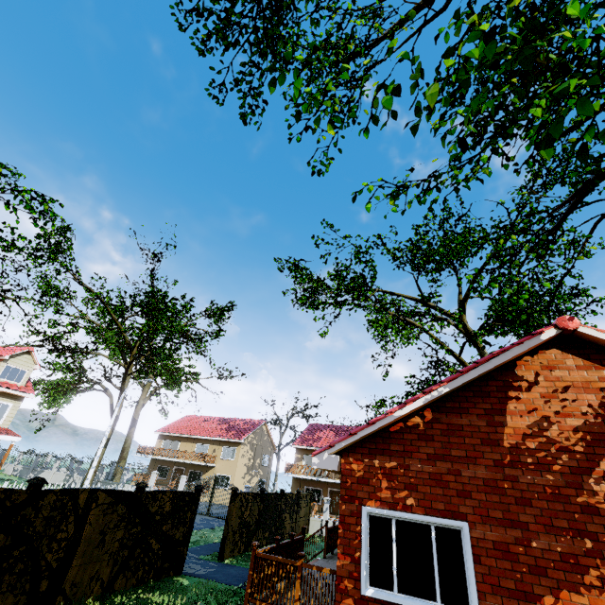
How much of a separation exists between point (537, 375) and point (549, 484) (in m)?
2.12

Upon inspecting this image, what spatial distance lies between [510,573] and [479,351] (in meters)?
26.7

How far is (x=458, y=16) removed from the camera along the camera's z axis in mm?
3674

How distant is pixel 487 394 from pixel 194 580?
10.8 metres

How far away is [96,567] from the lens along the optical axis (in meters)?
7.77

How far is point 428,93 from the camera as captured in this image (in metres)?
3.04

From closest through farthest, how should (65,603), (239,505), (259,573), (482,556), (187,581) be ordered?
(482,556)
(259,573)
(65,603)
(187,581)
(239,505)

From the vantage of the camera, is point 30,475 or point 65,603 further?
point 30,475

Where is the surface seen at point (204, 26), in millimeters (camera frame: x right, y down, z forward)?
(-2056, -5789, 6355)

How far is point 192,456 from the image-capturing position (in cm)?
3519

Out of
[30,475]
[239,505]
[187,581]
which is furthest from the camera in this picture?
[30,475]

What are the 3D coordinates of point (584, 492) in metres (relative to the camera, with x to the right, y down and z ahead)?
(5.13, 3.47, 5.50)

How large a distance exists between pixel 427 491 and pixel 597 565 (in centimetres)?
266

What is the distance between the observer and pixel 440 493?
6160 millimetres

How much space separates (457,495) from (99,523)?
28.9 feet

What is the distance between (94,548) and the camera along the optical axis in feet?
25.4

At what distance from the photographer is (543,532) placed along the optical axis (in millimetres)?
5418

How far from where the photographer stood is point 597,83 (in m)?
1.22

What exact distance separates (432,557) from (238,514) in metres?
10.9

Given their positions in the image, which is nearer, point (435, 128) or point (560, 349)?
point (435, 128)

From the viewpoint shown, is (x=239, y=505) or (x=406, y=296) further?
(x=406, y=296)

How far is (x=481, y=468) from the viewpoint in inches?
242

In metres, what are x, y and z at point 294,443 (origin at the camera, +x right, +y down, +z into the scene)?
(-0.91, 16.07, 34.41)
